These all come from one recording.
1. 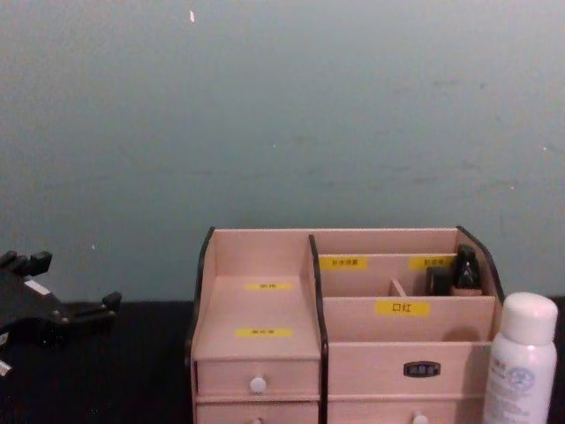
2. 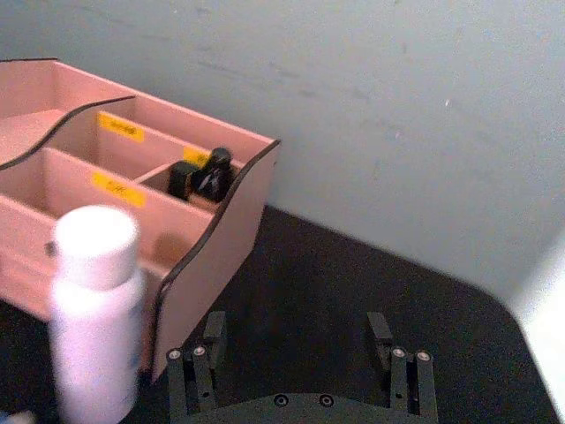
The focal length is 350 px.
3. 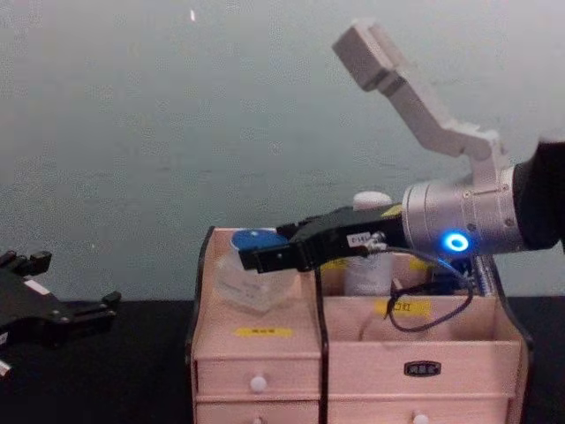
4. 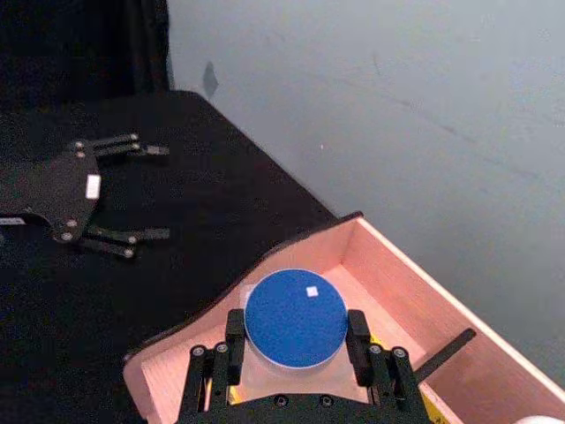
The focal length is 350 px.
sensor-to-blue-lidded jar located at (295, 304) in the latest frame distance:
156 millimeters.
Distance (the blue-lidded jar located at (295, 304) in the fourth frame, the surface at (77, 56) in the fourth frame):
806 millimeters.
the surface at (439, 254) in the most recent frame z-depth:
362 millimeters.
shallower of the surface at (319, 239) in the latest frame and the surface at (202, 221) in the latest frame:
The surface at (319, 239) in the latest frame.
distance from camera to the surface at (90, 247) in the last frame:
243 millimeters.
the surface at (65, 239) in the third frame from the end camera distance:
149 millimeters.
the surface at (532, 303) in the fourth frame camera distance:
297 millimeters.
